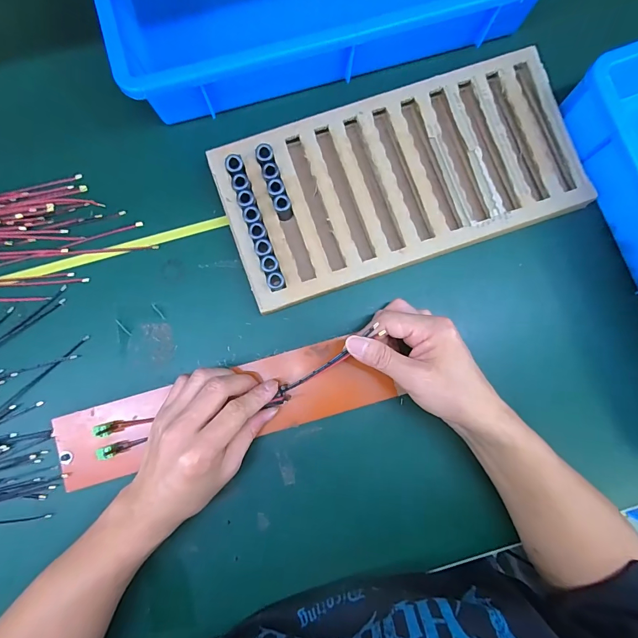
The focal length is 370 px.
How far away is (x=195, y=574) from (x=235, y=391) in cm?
18.8

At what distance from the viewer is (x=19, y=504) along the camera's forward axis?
0.36 metres

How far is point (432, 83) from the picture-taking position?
385 mm

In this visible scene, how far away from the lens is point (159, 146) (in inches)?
15.86

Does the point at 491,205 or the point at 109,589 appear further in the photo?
the point at 491,205

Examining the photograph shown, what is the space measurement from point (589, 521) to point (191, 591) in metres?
0.36

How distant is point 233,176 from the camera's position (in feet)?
1.22

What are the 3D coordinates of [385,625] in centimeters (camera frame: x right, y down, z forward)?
(4.9, 22.9, 28.0)

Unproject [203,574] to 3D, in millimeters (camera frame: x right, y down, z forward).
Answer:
(-111, 246, 360)

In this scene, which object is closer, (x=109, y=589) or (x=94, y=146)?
(x=109, y=589)

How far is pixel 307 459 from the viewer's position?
37.3cm

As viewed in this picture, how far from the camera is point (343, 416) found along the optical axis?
37.7cm

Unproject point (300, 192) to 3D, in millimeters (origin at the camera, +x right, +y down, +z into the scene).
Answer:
(-19, -127, 376)

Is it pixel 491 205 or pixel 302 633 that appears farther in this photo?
pixel 491 205

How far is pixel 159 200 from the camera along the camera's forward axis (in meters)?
0.40

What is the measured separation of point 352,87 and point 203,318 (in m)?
0.31

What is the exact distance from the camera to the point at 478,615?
280 millimetres

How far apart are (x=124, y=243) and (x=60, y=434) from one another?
19.9 centimetres

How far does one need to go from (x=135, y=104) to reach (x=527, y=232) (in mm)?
438

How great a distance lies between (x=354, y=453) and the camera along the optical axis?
37.5 centimetres

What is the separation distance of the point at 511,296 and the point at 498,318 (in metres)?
0.03
